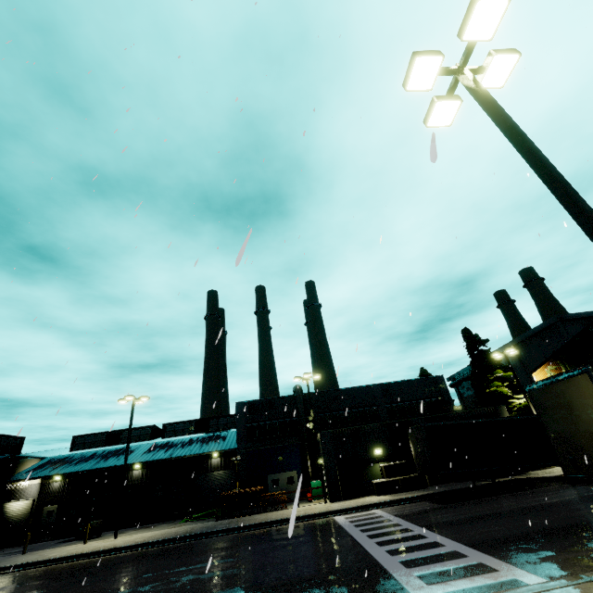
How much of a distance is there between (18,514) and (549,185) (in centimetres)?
5105

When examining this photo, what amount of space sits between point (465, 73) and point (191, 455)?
37.0m

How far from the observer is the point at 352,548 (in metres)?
11.2

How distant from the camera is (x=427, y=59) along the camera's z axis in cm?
634

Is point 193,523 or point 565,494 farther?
point 193,523

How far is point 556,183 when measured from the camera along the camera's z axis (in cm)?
471

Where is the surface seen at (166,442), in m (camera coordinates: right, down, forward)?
(-16.42, 18.41, 37.41)

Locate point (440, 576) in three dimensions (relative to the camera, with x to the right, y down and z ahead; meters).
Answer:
(3.66, 7.12, 7.53)

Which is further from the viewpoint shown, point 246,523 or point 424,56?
point 246,523

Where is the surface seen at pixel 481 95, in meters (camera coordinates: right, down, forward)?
(3.77, -4.09, 6.05)

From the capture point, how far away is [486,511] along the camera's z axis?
13523mm

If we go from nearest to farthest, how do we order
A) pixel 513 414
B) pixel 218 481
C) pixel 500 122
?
pixel 500 122
pixel 513 414
pixel 218 481

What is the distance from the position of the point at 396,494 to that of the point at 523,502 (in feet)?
31.5

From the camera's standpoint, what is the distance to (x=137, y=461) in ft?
104

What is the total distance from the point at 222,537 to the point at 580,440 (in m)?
18.0

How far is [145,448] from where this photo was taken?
3584 centimetres

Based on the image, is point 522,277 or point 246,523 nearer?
point 246,523

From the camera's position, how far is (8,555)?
22.7m

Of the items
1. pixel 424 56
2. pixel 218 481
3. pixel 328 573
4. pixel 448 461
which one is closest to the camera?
pixel 424 56

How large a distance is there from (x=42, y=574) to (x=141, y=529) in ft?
42.5

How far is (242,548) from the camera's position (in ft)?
45.1

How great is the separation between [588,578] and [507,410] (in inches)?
1106

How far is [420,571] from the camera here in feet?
26.5
